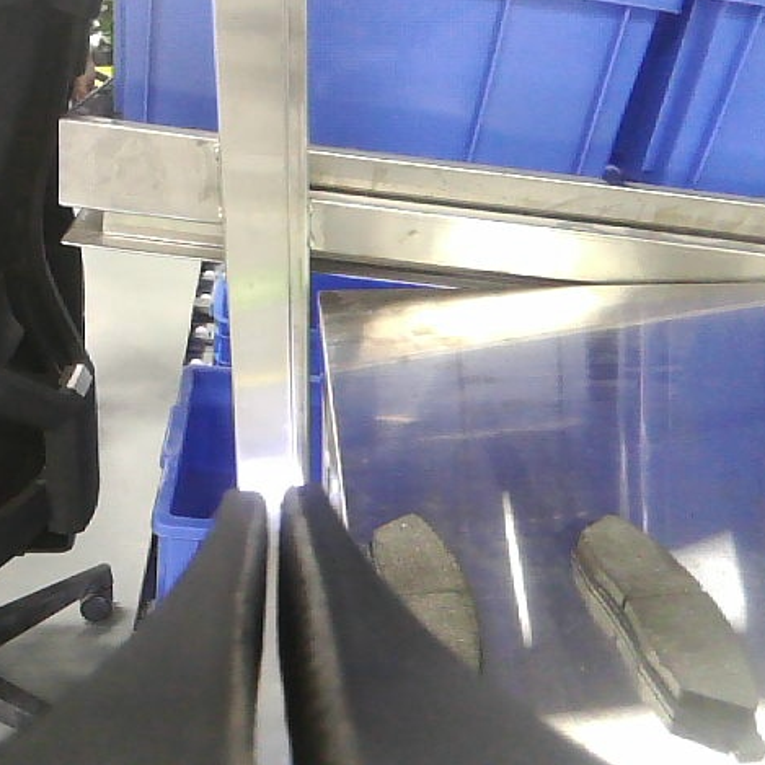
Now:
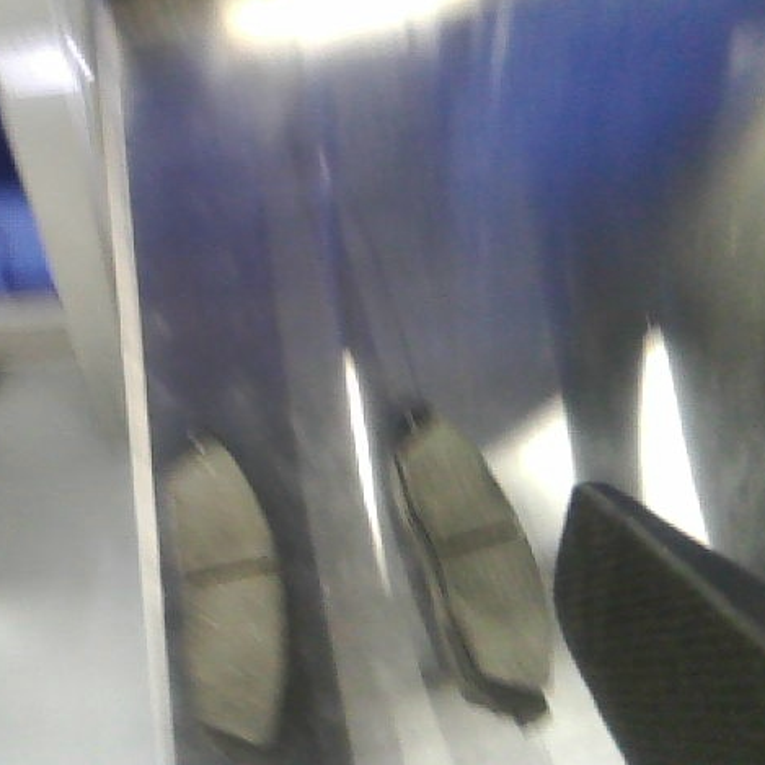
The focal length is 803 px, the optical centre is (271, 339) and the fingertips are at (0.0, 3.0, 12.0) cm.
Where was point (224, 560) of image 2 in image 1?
[422, 584]
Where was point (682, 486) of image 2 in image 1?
out of view
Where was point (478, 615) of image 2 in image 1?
[670, 645]
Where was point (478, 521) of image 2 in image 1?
[659, 579]
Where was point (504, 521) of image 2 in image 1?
[685, 582]
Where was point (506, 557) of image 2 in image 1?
[690, 604]
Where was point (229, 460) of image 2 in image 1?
[423, 524]
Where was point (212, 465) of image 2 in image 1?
[409, 525]
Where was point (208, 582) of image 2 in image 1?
[410, 599]
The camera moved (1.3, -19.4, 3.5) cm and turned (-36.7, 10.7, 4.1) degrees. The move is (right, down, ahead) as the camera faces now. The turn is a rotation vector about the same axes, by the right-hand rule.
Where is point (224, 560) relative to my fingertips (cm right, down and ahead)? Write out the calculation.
Same point in image 1: (422, 584)
Lens distortion: small
Without the rotation = (422, 584) rotated by (36.7, -10.7, -4.1) degrees = (265, 44)
Shift in y = 44 - 560 = -516 px
Pixels from centre = 44 - 339 = -295 px
Depth = (focal length * move down - pixels from centre * move ahead) / shift = (803 * (-19.4) - (-295) * 3.5) / (-516) = (-15578.2 - (-1032.5)) / (-516) = -14545.7 / (-516) = 28.2 cm
Right of the camera = (x - centre x) * depth / focal length = (224 - 271) * 28.2 / 803 = -1.7 cm
Down from the camera = (y - centre y) * depth / focal length = (560 - 339) * 28.2 / 803 = 7.8 cm
Offset = (right, down, depth) - fingertips = (-1.7, 7.8, 28.2) - (0.0, 3.0, 12.0) = (-1.7, 4.8, 16.2) cm
Between the fingers? no
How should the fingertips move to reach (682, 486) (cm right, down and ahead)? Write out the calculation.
Same point in image 1: out of view, so can't triangulate
Depth by eye ~ 31.6 cm
Right of the camera ~ 16.0 cm
Down from the camera ~ 5.7 cm
Offset = (right, down, depth) - fingertips = (16.0, 5.7, 31.6) - (0.0, 3.0, 12.0) = (16.0, 2.7, 19.6) cm
Between the fingers? no
